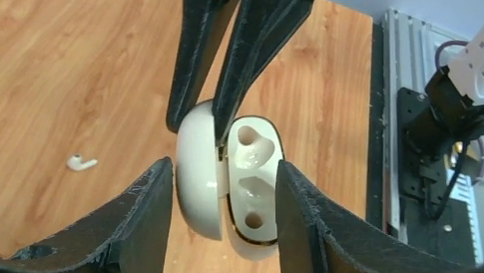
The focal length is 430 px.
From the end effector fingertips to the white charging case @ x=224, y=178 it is 0.006m.
